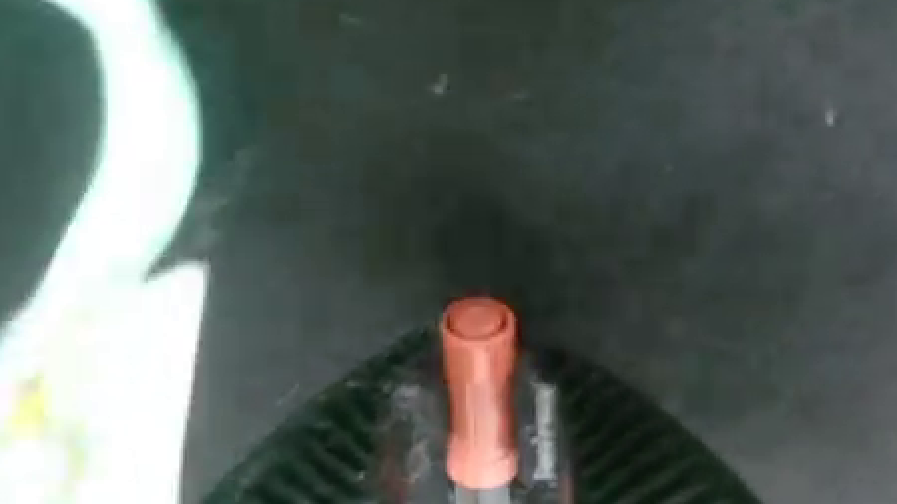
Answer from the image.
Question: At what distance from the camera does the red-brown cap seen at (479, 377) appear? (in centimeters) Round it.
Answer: 12 centimeters

